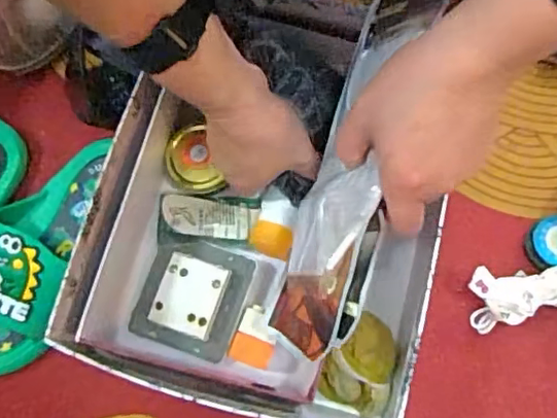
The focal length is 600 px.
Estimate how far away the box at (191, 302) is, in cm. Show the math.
Opposite edges: (212, 245), (174, 349)
Real size ≈ 9.0 cm
Apparent size = √((212 - 174)² + (349 - 245)²) = 111 px
Distance = focal length × real size / apparent size = 600 × 9.0 / 111 = 48.6 cm
